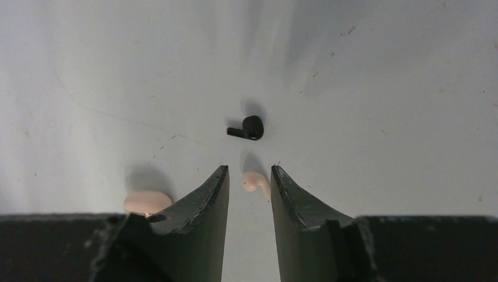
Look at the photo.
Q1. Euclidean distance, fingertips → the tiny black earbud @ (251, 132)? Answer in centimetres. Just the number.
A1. 4.0

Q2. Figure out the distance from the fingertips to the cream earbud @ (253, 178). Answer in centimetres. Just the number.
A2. 5.2

